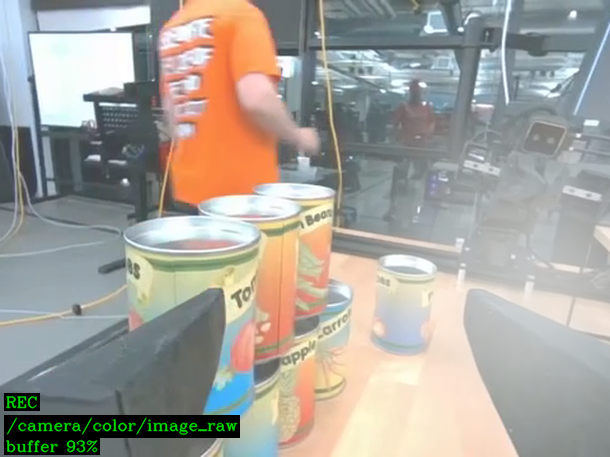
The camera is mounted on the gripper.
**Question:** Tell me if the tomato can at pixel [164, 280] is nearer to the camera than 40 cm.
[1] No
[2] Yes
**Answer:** [2] Yes

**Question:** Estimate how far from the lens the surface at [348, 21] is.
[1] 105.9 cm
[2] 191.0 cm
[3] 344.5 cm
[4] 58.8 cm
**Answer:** [3] 344.5 cm

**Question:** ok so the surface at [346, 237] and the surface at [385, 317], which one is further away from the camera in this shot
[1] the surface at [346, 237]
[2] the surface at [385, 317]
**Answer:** [1] the surface at [346, 237]

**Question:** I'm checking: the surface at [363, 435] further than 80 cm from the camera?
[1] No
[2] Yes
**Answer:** [1] No

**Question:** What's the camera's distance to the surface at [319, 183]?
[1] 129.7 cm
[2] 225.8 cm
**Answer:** [2] 225.8 cm

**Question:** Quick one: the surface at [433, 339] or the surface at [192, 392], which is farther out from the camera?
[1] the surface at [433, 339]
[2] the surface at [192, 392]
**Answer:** [1] the surface at [433, 339]

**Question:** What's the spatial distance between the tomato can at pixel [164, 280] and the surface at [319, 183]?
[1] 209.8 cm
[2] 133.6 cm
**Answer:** [1] 209.8 cm

